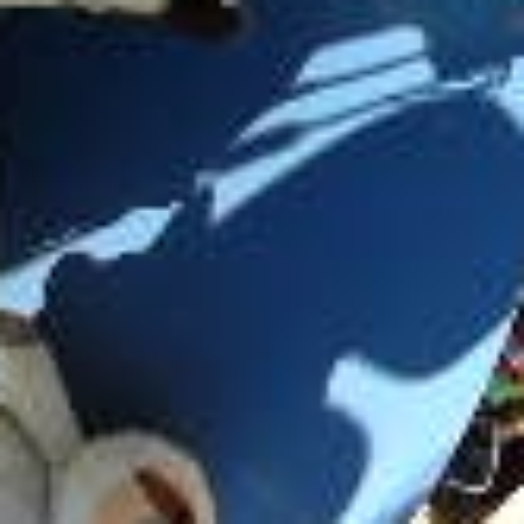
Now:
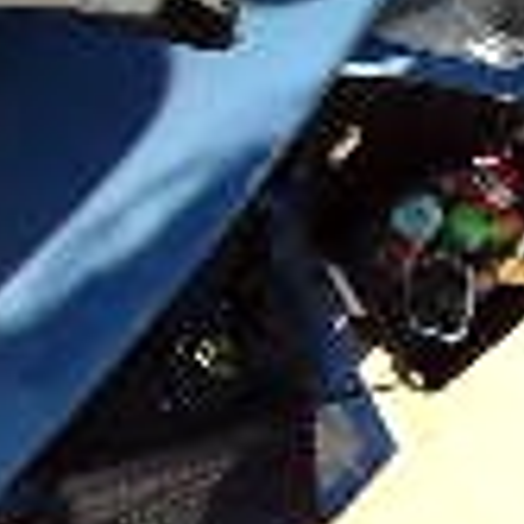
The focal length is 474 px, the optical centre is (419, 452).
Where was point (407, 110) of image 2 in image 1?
hidden
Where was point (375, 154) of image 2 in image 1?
hidden
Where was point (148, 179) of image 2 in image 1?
out of view
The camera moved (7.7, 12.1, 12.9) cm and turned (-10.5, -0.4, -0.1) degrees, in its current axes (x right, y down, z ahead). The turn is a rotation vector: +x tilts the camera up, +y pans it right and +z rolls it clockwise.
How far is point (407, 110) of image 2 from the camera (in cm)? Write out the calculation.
Match in image 1: hidden, so can't triangulate
Depth by eye ≈ 77.7 cm
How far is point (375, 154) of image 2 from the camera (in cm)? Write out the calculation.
Match in image 1: hidden, so can't triangulate
Depth by eye ≈ 81.9 cm
